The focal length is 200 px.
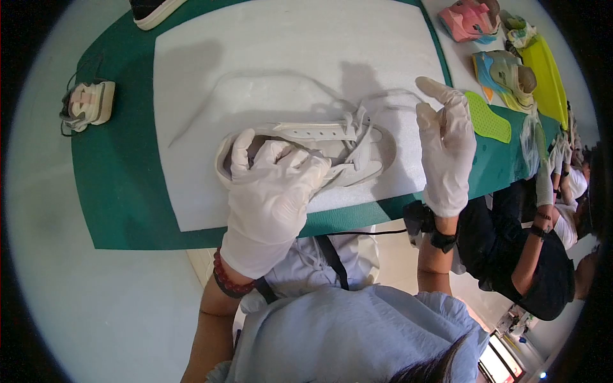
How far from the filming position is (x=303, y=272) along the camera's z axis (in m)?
0.378

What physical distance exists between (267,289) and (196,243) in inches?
6.80

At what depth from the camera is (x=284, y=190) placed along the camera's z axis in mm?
161

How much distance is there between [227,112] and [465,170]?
0.983 ft

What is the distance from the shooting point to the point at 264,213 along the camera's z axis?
0.540ft

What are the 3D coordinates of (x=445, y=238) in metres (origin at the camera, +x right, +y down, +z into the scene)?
(0.189, 0.065, 0.210)

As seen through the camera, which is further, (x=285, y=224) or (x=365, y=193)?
(x=365, y=193)

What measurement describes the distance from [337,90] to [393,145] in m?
0.109

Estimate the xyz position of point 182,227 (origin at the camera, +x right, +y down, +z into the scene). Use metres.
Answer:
(-0.209, 0.062, 0.284)

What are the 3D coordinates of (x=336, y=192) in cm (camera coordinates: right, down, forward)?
(4.6, 0.3, 28.9)

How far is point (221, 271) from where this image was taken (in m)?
0.193

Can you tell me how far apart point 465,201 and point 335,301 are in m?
0.212

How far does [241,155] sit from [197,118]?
5.03 inches

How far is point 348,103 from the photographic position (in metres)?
0.257

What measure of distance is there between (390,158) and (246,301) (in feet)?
1.355

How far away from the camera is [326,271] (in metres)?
0.375

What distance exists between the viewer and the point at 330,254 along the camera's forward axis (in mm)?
412

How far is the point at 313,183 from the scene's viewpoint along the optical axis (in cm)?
18.1

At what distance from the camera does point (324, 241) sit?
43.9 centimetres
